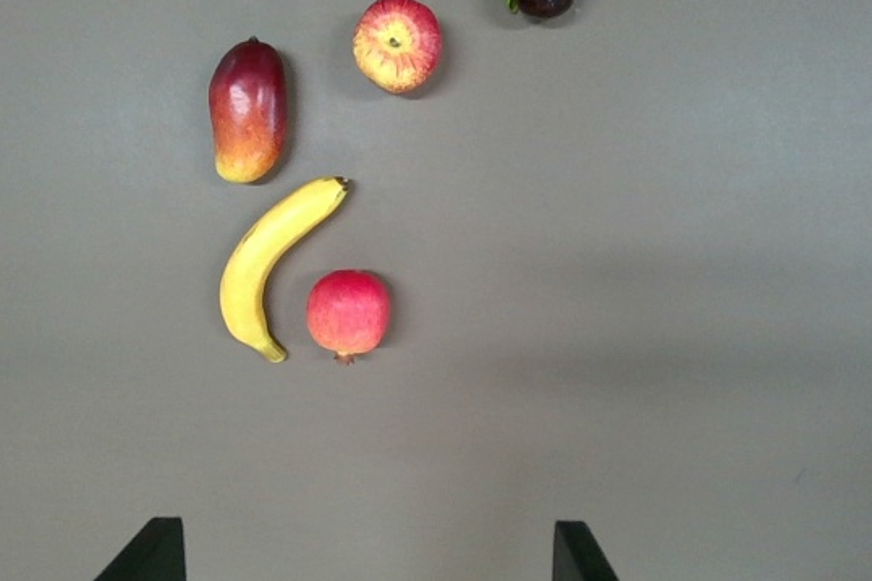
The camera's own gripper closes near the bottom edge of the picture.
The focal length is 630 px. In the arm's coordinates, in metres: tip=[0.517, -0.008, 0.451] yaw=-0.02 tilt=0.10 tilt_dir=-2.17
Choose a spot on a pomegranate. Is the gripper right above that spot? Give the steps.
Pomegranate: at (350, 305)
Where the gripper would land: (423, 298)
Error right in the picture ≈ -0.062 m
Error up in the picture ≈ 0.005 m
Picture right, in the arm's axes = (cos(yaw), sin(yaw)) = (cos(-0.02), sin(-0.02)) = (1.000, -0.020)
Picture up, in the arm's axes = (-sin(yaw), cos(yaw)) = (0.020, 1.000)
Move = error right × picture right + error up × picture up = -0.062 × (1.000, -0.020) + 0.005 × (0.020, 1.000) = (-0.062, 0.006) m
Goal = tip + move = (0.517, -0.008) + (-0.062, 0.006) = (0.455, -0.002) m
Length of the move = √((-0.062)² + 0.006²) = 0.062 m
Lined up (within 0.02 m)? 0.062 ≥ 0.02, so no
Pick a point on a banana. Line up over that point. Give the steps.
Banana: at (303, 207)
Where the gripper would land: (423, 298)
Error right in the picture ≈ -0.107 m
Error up in the picture ≈ 0.090 m
Picture right, in the arm's axes = (cos(yaw), sin(yaw)) = (cos(-0.02), sin(-0.02)) = (1.000, -0.020)
Picture up, in the arm's axes = (-sin(yaw), cos(yaw)) = (0.020, 1.000)
Move = error right × picture right + error up × picture up = -0.107 × (1.000, -0.020) + 0.090 × (0.020, 1.000) = (-0.105, 0.092) m
Goal = tip + move = (0.517, -0.008) + (-0.105, 0.092) = (0.412, 0.084) m
Length of the move = √((-0.105)² + 0.092²) = 0.140 m
Lined up before moving (within 0.02 m)? 0.140 ≥ 0.02, so no
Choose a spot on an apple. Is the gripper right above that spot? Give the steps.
Apple: at (397, 38)
Where the gripper would land: (423, 298)
Error right in the picture ≈ -0.017 m
Error up in the picture ≈ 0.226 m
Picture right, in the arm's axes = (cos(yaw), sin(yaw)) = (cos(-0.02), sin(-0.02)) = (1.000, -0.020)
Picture up, in the arm's axes = (-sin(yaw), cos(yaw)) = (0.020, 1.000)
Move = error right × picture right + error up × picture up = -0.017 × (1.000, -0.020) + 0.226 × (0.020, 1.000) = (-0.012, 0.226) m
Goal = tip + move = (0.517, -0.008) + (-0.012, 0.226) = (0.505, 0.218) m
Length of the move = √((-0.012)² + 0.226²) = 0.226 m
Lined up (within 0.02 m)? 0.226 ≥ 0.02, so no
